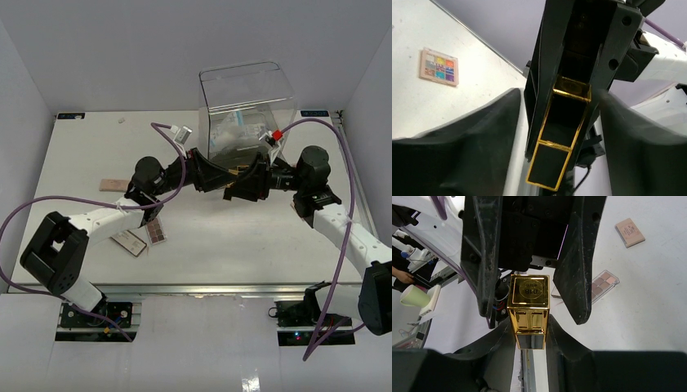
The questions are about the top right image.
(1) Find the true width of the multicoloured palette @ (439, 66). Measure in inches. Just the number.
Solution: 3.0
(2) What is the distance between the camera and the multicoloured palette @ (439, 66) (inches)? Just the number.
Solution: 18.1
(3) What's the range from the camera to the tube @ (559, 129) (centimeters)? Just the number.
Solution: 15.3
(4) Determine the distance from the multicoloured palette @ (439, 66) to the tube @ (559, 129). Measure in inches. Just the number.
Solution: 15.8
